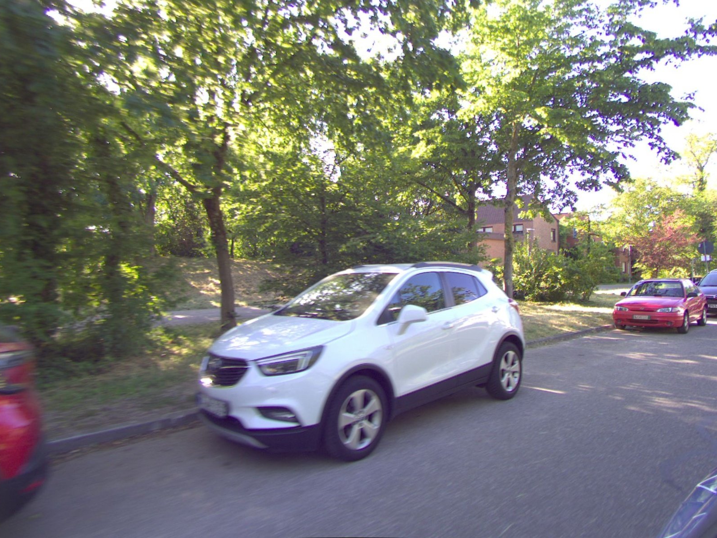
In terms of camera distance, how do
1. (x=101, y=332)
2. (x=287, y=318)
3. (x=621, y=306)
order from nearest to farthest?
(x=287, y=318)
(x=101, y=332)
(x=621, y=306)

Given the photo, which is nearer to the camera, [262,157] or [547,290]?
[262,157]

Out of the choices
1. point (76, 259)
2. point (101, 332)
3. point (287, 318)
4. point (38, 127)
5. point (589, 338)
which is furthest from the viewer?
point (589, 338)

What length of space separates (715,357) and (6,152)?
11517 mm

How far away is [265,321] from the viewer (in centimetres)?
432

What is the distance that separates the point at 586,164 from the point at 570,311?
5502 millimetres

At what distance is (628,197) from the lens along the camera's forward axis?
3779cm

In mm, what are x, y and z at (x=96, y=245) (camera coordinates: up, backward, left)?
(352, -6797, 4032)

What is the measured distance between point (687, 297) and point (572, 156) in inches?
277

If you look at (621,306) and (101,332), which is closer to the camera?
(101,332)

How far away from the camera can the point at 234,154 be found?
5.79 metres

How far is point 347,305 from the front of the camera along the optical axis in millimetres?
4331

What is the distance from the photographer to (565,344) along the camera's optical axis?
9.45 meters

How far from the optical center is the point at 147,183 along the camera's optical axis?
2002cm

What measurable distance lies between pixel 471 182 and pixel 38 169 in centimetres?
1427

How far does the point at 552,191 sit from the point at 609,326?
691cm

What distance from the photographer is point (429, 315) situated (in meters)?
4.53

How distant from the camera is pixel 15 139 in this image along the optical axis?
584 centimetres

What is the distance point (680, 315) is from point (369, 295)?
1033 cm

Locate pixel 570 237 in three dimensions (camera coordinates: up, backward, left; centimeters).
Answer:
(361, -5353, -2542)

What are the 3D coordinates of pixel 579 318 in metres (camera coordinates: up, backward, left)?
(-1.34, -12.66, -6.26)

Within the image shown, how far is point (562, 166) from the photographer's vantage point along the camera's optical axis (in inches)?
676

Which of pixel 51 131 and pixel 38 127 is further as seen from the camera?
pixel 51 131
